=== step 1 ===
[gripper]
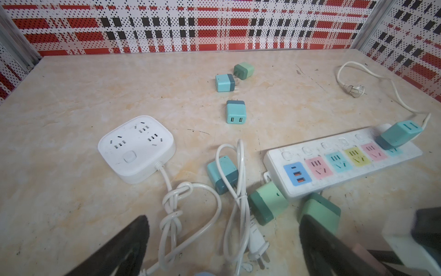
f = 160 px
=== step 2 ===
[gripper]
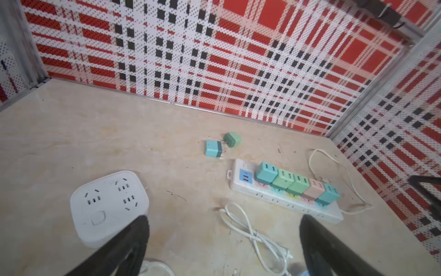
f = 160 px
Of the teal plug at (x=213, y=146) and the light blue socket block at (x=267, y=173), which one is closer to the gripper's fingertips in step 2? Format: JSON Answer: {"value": "light blue socket block"}
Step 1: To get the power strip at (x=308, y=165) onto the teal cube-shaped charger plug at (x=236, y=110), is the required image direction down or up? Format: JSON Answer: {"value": "up"}
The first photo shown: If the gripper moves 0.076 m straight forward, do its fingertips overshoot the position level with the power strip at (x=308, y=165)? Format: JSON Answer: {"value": false}
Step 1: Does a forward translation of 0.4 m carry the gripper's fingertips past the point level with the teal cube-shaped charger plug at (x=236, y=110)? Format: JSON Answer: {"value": true}
